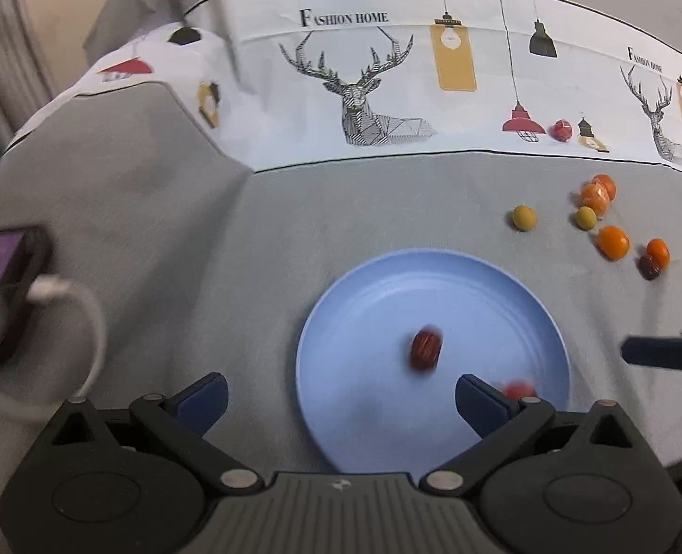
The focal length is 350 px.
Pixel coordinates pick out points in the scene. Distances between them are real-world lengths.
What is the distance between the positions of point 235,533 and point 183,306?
232mm

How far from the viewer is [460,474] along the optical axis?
0.193 feet

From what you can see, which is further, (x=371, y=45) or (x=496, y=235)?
(x=371, y=45)

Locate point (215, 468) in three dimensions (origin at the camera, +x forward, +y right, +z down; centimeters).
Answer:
(6.1, -2.6, 3.9)

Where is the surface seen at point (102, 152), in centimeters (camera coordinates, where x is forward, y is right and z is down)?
(20.1, -17.3, -9.3)

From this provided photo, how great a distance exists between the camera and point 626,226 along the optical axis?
0.33 metres

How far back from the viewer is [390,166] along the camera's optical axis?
405mm

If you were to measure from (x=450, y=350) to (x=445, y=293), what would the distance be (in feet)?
0.16

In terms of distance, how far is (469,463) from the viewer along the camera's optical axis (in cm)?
6.2

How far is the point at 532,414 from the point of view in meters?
0.08

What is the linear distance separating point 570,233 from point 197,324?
38.5 cm

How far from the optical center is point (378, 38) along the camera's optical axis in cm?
42.1

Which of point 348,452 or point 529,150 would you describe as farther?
point 529,150

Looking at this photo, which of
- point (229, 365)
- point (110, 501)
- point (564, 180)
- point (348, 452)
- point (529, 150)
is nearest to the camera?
point (110, 501)

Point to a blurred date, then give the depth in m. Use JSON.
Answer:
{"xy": [426, 348], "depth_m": 0.235}

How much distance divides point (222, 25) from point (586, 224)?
0.55 metres

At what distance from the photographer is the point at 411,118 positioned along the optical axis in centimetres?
45.1

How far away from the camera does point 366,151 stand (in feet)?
1.39
